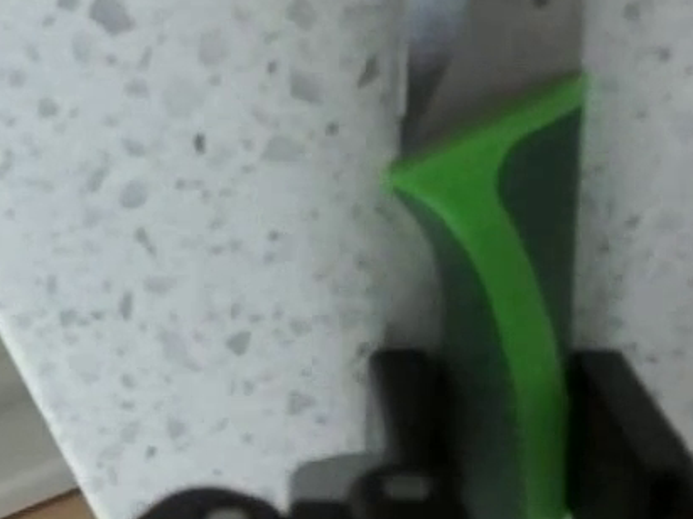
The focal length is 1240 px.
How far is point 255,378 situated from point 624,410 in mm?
49

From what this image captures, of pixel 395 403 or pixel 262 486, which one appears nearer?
pixel 395 403

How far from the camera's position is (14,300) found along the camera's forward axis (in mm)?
161

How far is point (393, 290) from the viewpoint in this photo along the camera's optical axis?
16.7cm

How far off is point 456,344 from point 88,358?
0.161 feet

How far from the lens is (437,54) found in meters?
0.155

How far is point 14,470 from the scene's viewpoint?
11.50 inches

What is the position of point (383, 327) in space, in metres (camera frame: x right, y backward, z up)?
(0.005, -0.168, -0.009)

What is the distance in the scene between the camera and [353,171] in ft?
0.529

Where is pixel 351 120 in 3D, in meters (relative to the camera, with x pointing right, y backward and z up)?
(0.001, -0.159, 0.018)

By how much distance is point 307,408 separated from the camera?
0.171 m

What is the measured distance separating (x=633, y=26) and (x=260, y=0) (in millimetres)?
47

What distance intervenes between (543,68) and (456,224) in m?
0.024

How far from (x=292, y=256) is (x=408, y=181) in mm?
22

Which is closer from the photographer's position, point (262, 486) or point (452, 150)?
point (452, 150)

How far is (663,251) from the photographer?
170 mm

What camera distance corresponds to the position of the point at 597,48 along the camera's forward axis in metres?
0.161

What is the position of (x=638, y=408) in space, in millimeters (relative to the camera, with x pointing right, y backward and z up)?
(35, -151, -18)

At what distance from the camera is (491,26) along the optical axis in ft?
0.507

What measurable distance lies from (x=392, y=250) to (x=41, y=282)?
46 mm
